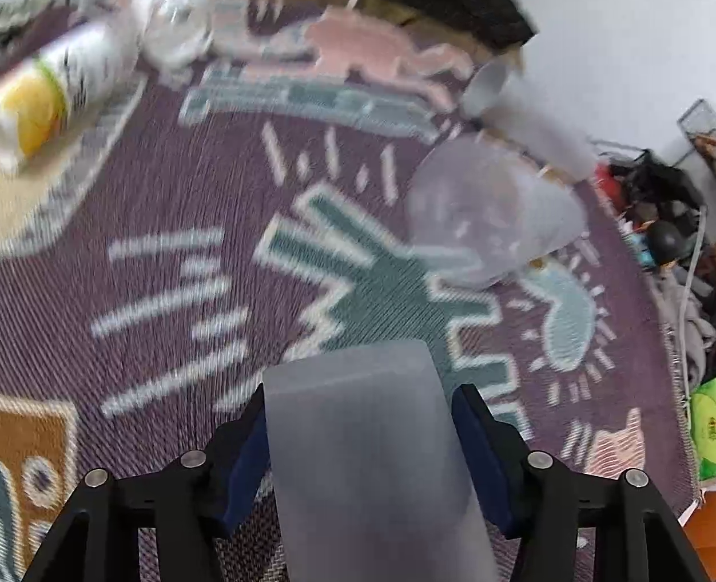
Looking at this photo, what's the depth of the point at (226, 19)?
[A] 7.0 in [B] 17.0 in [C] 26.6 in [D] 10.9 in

D

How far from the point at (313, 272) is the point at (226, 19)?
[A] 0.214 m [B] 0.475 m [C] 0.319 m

C

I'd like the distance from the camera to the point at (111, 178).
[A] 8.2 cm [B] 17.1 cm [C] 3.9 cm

B

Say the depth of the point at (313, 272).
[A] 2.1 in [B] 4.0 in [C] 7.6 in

C

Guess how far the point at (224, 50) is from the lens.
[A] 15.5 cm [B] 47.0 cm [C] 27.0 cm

C

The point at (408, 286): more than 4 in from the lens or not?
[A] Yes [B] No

A

